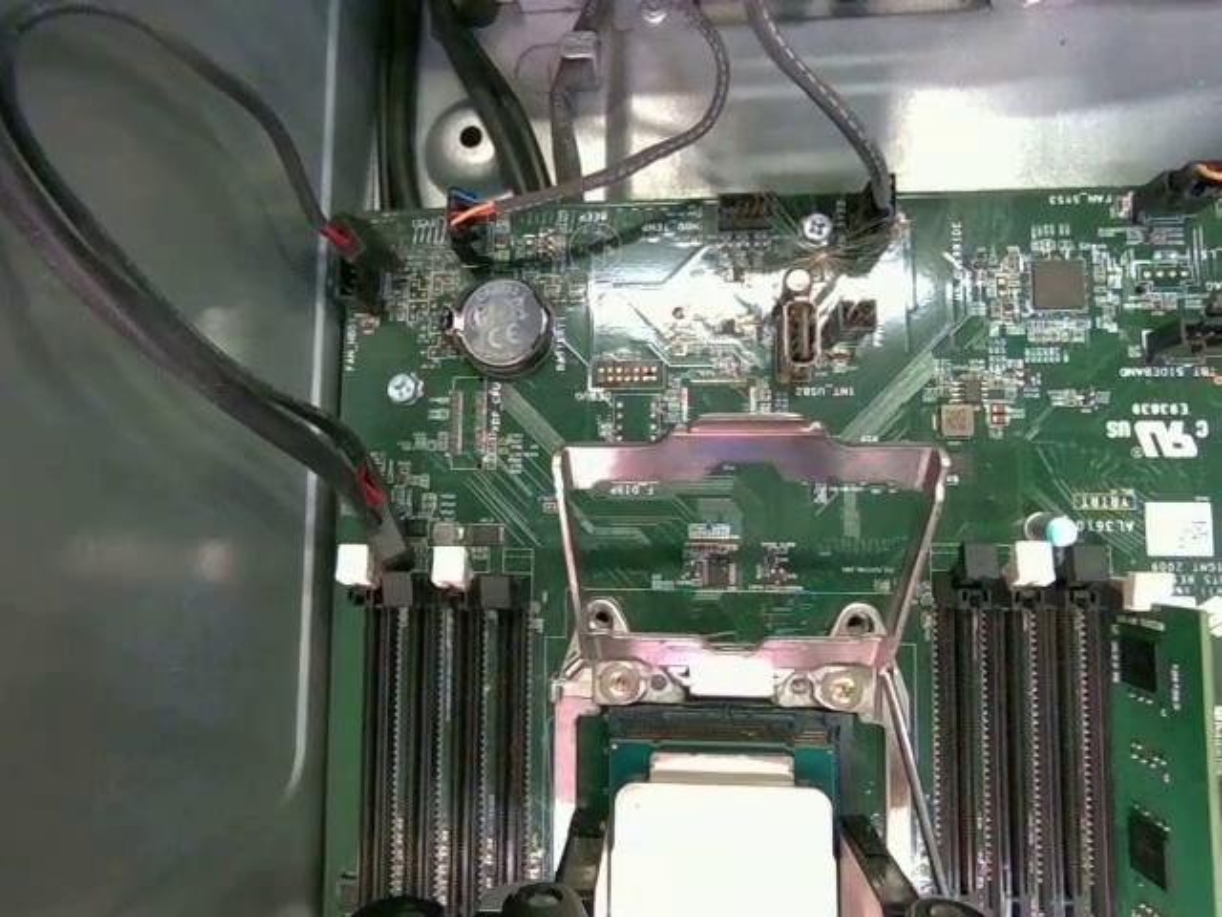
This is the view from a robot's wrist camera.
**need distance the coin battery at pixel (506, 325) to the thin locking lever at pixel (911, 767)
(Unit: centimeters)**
12.8

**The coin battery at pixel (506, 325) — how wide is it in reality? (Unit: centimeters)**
2.3

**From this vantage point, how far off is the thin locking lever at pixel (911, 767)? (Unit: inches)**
6.2

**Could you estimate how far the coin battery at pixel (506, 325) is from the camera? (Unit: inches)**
6.7

